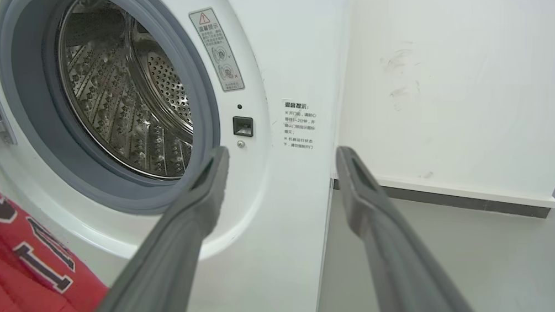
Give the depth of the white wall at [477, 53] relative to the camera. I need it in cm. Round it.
~69 cm.

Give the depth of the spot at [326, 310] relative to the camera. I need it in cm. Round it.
~61 cm.

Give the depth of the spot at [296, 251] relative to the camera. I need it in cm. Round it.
~34 cm.

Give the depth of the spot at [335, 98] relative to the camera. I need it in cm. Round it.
~24 cm.

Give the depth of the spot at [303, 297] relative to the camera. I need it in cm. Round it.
~39 cm.

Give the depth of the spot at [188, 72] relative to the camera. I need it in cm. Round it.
~28 cm.

